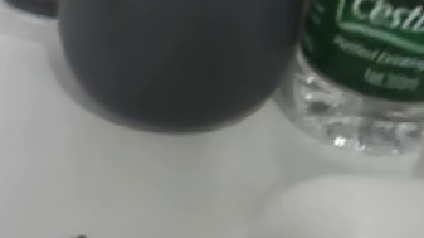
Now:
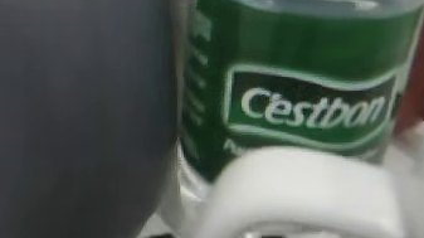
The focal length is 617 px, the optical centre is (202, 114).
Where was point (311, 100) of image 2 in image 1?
[408, 6]
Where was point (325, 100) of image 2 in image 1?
[419, 8]
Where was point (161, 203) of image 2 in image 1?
[277, 90]
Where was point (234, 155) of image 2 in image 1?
[340, 50]
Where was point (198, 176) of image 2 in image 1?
[309, 67]
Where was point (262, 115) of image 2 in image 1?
[367, 16]
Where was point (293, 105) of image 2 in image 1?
[393, 10]
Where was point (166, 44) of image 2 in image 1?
out of view
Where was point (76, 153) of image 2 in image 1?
[222, 27]
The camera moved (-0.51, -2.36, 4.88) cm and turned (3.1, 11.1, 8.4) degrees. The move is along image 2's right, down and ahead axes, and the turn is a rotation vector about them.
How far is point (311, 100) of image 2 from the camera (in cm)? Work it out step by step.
In image 1: (408, 6)
Lens distortion: small
With the camera's turn undone = (408, 6) rotated by (-3.1, -11.1, -8.4) degrees = (266, 25)
Parallax in y = 25 − 100 = -75 px
Pixels from centre = 25 − 114 = -89 px
Depth = (focal length × move down − pixels from centre × move ahead) / parallax = (617 × (-2.36) − (-89) × 4.88) / (-75) = (-1456.12 − (-434.32)) / (-75) = -1021.8 / (-75) = 13.6 cm
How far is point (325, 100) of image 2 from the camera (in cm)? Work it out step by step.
In image 1: (419, 8)
Lens distortion: small
With the camera's turn undone = (419, 8) rotated by (-3.1, -11.1, -8.4) degrees = (277, 26)
Parallax in y = 26 − 100 = -74 px
Pixels from centre = 26 − 114 = -88 px
Depth = (focal length × move down − pixels from centre × move ahead) / parallax = (617 × (-2.36) − (-88) × 4.88) / (-74) = (-1456.12 − (-429.44)) / (-74) = -1026.68 / (-74) = 13.9 cm
